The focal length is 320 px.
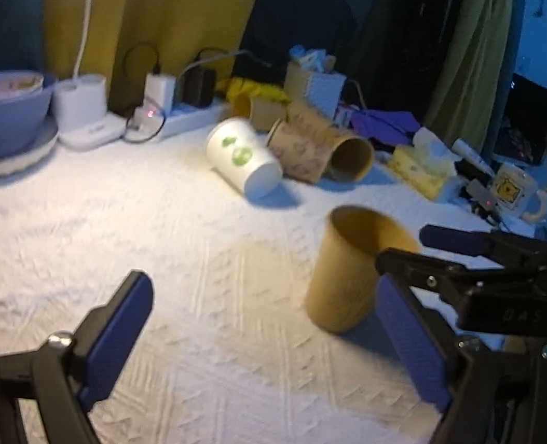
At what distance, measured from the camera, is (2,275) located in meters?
0.176

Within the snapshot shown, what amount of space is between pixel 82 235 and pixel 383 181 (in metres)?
0.434

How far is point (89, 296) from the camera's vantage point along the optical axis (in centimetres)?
19.9

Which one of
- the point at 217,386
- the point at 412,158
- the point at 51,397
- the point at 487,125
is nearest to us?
the point at 51,397

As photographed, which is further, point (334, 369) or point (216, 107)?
point (216, 107)

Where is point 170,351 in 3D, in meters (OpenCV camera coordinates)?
(-0.066, 0.086, 0.189)

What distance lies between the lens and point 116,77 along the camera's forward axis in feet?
1.362

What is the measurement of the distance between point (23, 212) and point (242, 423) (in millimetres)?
264

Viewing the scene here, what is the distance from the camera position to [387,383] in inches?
8.09

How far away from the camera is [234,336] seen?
8.41 inches

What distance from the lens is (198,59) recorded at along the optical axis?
1.546 ft

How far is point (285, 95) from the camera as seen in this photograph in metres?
0.577

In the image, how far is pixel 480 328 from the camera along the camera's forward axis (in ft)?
0.369

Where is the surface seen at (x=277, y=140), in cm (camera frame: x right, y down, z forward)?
(0.6, -10.3, 39.4)

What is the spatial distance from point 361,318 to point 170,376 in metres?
0.143

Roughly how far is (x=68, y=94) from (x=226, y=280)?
12.81 inches

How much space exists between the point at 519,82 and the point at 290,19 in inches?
61.76

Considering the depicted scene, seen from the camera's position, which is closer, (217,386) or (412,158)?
(217,386)

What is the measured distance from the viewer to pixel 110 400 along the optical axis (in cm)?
14.6

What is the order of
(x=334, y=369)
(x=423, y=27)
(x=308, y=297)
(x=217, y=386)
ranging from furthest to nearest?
(x=423, y=27), (x=308, y=297), (x=334, y=369), (x=217, y=386)

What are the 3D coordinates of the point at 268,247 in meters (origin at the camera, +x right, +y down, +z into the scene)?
(-0.005, 0.025, 0.304)

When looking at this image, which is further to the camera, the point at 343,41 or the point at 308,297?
the point at 343,41

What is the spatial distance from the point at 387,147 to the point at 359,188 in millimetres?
198
